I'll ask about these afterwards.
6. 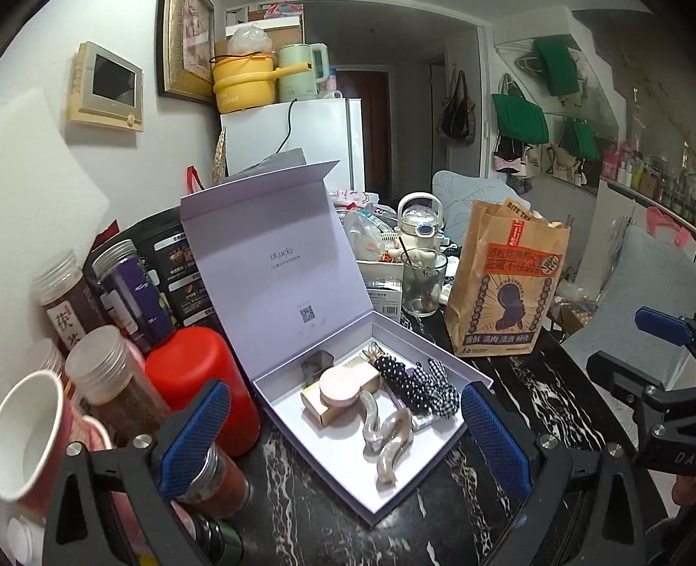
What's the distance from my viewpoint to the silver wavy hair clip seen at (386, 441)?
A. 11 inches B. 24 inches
A
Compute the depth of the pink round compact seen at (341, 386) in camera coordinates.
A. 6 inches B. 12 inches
B
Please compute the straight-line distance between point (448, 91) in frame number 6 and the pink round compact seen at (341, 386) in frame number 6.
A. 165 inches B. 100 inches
B
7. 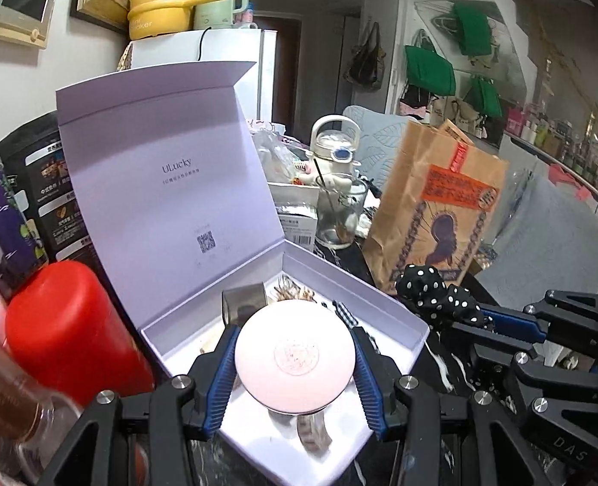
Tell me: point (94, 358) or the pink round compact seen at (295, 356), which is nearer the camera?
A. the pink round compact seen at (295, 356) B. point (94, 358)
A
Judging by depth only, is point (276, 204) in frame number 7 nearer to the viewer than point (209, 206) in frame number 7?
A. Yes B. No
B
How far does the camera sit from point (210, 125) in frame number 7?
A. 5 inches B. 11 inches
B
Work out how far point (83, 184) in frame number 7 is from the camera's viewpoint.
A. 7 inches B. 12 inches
A
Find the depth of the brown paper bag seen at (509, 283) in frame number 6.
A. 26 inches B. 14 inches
B
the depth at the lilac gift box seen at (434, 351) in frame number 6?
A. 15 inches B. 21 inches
A
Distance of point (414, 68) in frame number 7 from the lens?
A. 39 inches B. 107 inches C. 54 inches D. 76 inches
C
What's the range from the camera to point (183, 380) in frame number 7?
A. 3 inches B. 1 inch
A
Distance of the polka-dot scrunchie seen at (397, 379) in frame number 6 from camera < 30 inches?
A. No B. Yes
B
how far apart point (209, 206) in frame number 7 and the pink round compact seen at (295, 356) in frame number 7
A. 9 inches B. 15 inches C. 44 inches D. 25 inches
A
